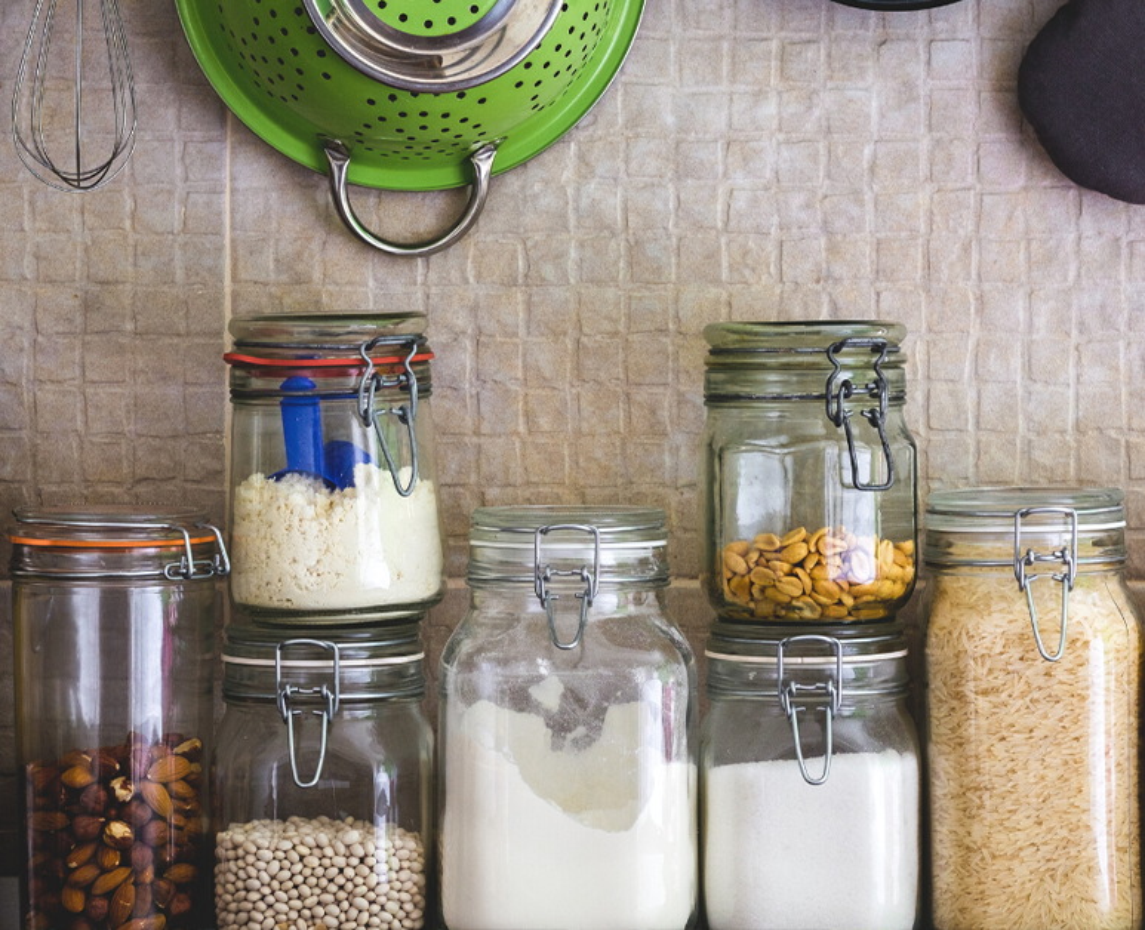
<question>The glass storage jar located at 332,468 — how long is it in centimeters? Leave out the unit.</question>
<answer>15.5</answer>
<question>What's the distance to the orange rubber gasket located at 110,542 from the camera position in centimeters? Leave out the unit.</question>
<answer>90.7</answer>
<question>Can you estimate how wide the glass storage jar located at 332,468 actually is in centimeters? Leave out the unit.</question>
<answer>10.1</answer>
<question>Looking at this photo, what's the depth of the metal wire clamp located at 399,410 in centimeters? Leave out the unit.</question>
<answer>92.8</answer>
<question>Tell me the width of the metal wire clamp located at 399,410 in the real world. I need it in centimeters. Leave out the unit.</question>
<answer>2.9</answer>
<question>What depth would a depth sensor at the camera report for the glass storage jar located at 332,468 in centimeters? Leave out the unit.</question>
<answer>90.9</answer>
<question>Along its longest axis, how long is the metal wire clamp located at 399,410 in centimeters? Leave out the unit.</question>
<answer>8.1</answer>
